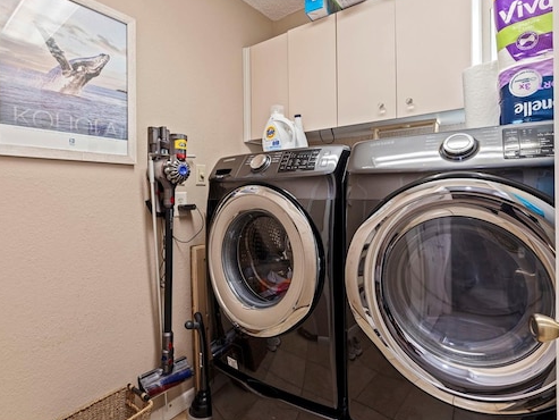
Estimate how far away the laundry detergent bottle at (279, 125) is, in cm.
175.3
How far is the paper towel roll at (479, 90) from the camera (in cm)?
114.0
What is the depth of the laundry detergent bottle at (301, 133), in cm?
184.0
